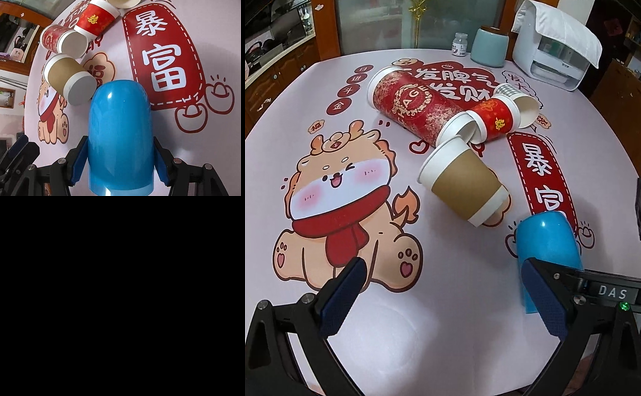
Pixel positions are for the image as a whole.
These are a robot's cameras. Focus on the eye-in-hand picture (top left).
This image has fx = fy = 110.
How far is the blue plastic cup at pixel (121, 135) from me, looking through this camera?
approx. 81 millimeters
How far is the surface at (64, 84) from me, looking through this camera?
approx. 141 millimeters
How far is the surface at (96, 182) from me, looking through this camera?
approx. 76 millimeters
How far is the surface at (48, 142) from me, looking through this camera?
approx. 249 millimeters
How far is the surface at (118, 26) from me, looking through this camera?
approx. 188 millimeters
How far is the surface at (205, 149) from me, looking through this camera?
approx. 88 millimeters
